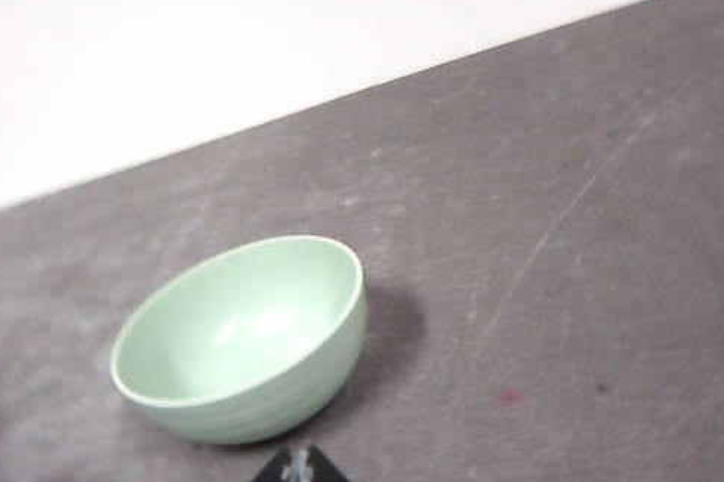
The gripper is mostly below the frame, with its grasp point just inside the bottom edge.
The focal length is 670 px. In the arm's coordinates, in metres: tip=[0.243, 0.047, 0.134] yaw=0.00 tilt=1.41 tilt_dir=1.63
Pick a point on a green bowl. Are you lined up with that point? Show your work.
Green bowl: at (243, 339)
Spot straight below the gripper: below the image
Gap right in the image ≈ -0.068 m
Gap up in the image ≈ 0.231 m
Image right, in the arm's axes = (cos(yaw), sin(yaw)) = (cos(0.00), sin(0.00)) = (1.000, 0.000)
Image up, in the arm's axes = (-sin(yaw), cos(yaw)) = (0.000, 1.000)
Move = gap right × image right + gap up × image up = -0.068 × (1.000, 0.000) + 0.231 × (0.000, 1.000) = (-0.068, 0.231) m
Goal = tip + move = (0.243, 0.047) + (-0.068, 0.231) = (0.175, 0.278) m
Distance to move = √((-0.068)² + 0.231²) = 0.241 m
Lined up (within 0.02 m)? 0.241 ≥ 0.02, so no
